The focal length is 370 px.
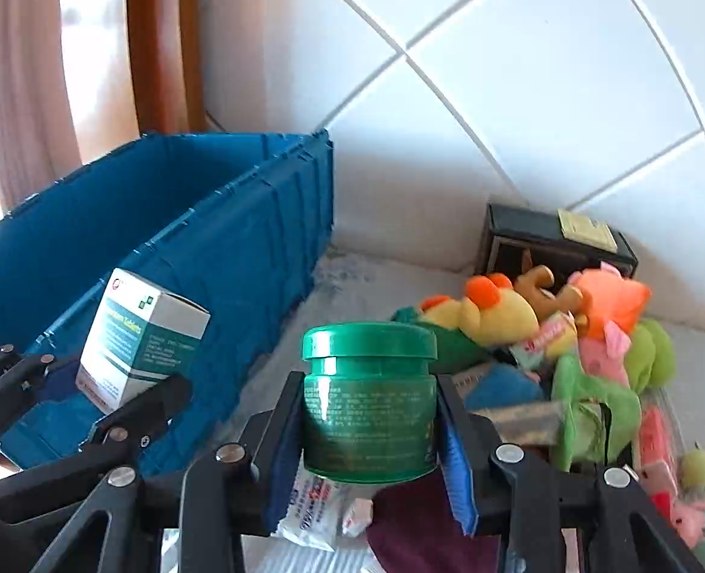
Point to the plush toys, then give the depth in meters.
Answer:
[597,360], 0.418 meters

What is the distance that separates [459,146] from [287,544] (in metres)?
0.690

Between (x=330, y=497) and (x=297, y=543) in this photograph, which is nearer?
(x=297, y=543)

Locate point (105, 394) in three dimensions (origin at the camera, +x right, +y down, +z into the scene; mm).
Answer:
(-102, 44, 123)

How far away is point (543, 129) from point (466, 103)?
14.9cm

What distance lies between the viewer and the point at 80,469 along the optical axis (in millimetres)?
83

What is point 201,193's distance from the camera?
69.8cm

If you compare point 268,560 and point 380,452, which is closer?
point 380,452

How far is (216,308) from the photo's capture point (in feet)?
1.148

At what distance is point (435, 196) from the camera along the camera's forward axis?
716 millimetres

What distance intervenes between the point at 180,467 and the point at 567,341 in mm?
465

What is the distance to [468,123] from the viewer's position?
23.99 inches

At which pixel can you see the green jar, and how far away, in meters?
(370,406), 0.094 meters

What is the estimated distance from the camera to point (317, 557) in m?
0.337

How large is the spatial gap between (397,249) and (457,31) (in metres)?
0.479

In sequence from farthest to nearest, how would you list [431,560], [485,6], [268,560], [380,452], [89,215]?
[89,215]
[485,6]
[268,560]
[431,560]
[380,452]

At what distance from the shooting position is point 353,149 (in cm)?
72.0

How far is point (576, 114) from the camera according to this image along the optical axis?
0.520 metres

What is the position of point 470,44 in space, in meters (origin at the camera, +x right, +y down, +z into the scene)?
(0.201, -0.423, 0.522)
